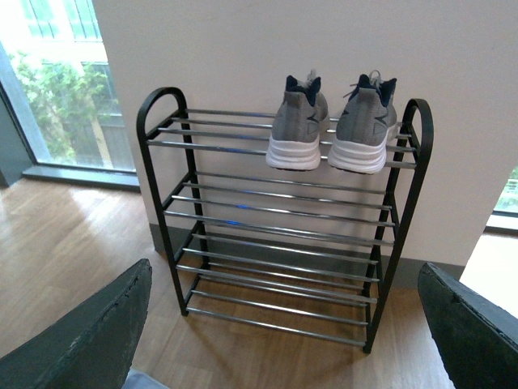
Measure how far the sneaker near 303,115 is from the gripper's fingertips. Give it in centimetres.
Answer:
39.9 cm
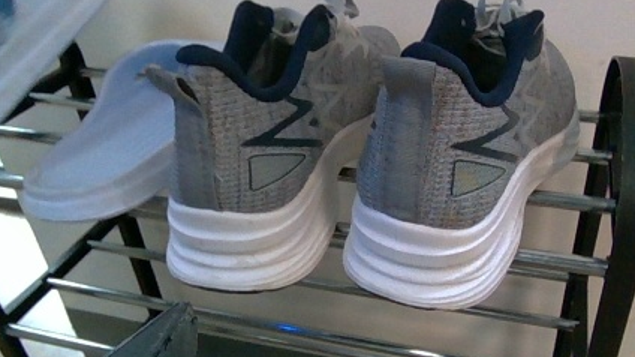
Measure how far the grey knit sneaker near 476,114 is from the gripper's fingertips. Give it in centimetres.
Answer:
16.9 cm
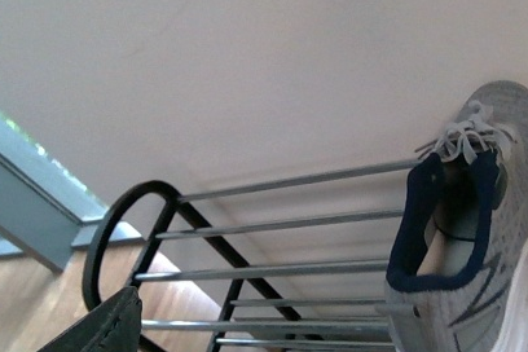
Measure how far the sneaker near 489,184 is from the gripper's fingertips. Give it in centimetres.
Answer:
22.8 cm
